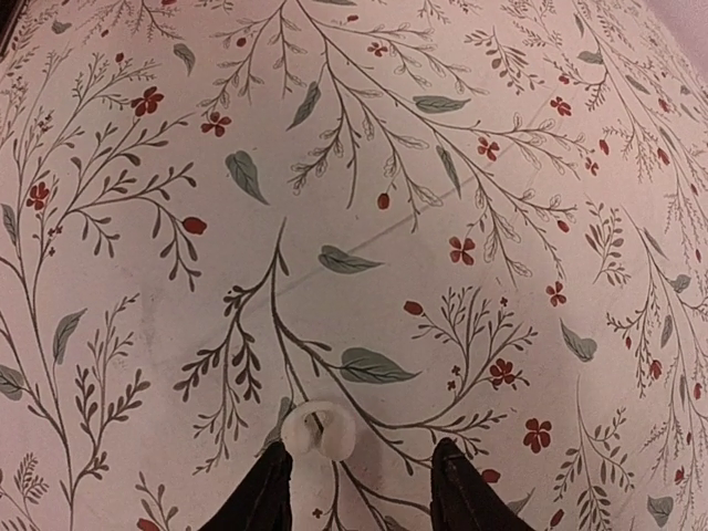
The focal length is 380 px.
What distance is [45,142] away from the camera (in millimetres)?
153

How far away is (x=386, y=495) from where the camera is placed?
13.2 centimetres

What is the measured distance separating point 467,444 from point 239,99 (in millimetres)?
195

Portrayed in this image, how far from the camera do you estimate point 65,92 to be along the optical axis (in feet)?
0.536

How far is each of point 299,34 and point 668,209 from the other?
0.889 feet

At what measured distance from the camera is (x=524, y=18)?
0.234 m

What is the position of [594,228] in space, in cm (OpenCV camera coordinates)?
(13.4, -2.0, 18.2)

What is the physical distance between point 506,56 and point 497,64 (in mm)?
15

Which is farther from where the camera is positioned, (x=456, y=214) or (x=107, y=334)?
(x=456, y=214)

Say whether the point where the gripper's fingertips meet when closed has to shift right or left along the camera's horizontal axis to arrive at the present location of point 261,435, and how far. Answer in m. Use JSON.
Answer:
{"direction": "left", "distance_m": 0.038}

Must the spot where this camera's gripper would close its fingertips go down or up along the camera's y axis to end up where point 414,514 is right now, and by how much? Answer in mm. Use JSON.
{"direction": "down", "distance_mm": 51}

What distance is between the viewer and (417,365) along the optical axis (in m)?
0.149

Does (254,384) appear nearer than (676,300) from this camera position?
Yes

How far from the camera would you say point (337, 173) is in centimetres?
16.9

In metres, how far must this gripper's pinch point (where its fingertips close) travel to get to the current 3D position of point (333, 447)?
0.047

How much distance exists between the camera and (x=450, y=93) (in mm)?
194

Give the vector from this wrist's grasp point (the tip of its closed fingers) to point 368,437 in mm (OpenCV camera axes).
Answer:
(4, 16, 45)

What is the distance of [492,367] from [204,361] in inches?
4.75

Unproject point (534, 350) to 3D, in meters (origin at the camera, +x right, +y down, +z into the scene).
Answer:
(0.083, 0.040, 0.158)

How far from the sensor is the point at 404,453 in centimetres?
13.8

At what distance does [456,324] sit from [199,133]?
0.149 m

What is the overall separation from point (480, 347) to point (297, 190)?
0.347 ft

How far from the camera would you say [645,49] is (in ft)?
0.872

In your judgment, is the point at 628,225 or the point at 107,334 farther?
the point at 628,225

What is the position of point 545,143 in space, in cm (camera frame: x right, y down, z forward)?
(11.1, -7.0, 19.4)
